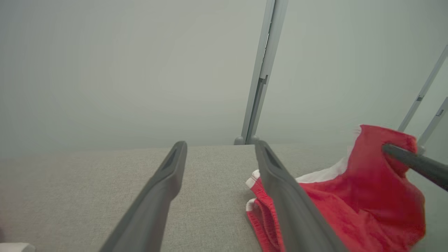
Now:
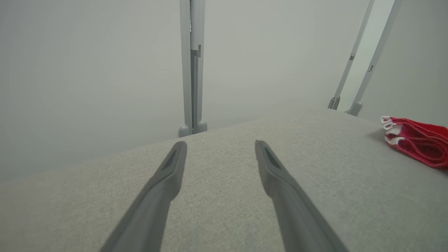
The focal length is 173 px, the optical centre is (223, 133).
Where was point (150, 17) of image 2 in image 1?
[235, 53]
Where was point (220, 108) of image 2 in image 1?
[273, 128]
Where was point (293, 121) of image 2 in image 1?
[339, 150]
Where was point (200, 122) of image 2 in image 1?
[253, 136]
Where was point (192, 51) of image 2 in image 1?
[260, 79]
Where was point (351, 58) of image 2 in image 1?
[419, 99]
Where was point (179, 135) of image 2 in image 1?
[234, 143]
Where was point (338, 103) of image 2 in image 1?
hidden
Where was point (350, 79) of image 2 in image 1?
[415, 120]
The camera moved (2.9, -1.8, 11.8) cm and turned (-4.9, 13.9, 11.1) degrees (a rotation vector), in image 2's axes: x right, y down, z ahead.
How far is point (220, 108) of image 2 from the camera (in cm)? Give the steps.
Match in image 1: (273, 128)
Lens distortion: small
With the camera's turn undone = (273, 128) rotated by (4.9, -13.9, -11.1) degrees = (227, 108)
Shift in x = 227 - 220 = 7 px, too small to triangulate
Depth by eye ≈ 68.1 cm
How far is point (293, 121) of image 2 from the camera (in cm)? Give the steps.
Match in image 1: (339, 150)
Lens distortion: small
With the camera's turn undone = (339, 150) rotated by (4.9, -13.9, -11.1) degrees = (286, 118)
Shift in x = 286 - 293 = -7 px, too small to triangulate
Depth by eye ≈ 41.6 cm
